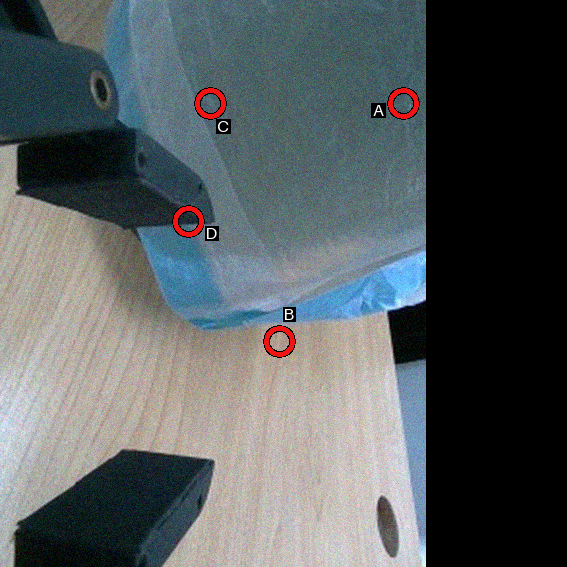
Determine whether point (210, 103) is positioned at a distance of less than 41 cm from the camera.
Yes
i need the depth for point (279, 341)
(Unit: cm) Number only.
32.4
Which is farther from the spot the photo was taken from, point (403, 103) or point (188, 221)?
point (403, 103)
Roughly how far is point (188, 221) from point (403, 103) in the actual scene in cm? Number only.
8.2
